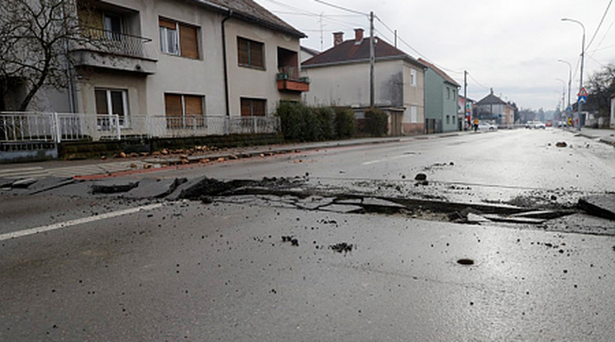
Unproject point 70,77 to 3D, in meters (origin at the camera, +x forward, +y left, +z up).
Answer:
(15.38, 8.69, 3.44)

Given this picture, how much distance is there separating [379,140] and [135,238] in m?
23.3

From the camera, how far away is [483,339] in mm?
2336

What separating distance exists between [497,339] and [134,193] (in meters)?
6.02

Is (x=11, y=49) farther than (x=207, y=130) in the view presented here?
No

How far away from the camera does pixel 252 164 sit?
12195mm

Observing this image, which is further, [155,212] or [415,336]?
[155,212]

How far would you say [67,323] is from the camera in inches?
101

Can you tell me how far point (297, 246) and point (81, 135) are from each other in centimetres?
1301

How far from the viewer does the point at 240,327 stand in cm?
249

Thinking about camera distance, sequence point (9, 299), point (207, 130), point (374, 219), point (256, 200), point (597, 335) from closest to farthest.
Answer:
point (597, 335)
point (9, 299)
point (374, 219)
point (256, 200)
point (207, 130)

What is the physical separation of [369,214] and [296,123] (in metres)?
18.5

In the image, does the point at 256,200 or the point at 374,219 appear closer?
the point at 374,219

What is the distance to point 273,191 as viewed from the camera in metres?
7.00

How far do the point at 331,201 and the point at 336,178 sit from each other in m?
2.48

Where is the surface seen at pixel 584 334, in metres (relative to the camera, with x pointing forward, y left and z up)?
(2.37, -1.56, -0.92)

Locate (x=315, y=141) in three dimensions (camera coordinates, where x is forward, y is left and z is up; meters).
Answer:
(24.70, -0.46, 1.73)

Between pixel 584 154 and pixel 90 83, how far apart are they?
59.4 ft

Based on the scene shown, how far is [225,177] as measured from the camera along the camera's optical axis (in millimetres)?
9141

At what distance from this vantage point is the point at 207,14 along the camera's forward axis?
69.9 ft

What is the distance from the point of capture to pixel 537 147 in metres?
18.2

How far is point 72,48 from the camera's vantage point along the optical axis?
603 inches

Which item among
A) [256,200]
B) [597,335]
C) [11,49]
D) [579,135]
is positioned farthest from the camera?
[579,135]
